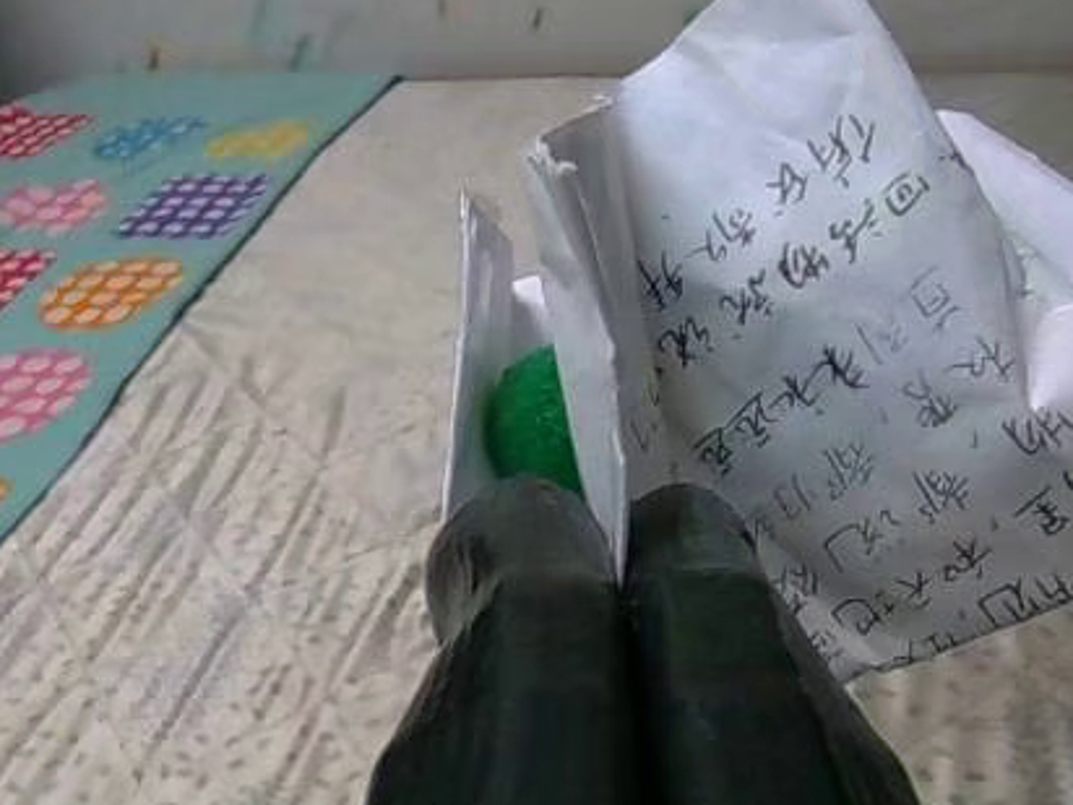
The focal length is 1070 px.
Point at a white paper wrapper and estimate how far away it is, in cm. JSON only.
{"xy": [837, 308], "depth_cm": 11.4}
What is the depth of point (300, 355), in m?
0.819
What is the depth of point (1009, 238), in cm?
11.0
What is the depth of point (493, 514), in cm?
8.8
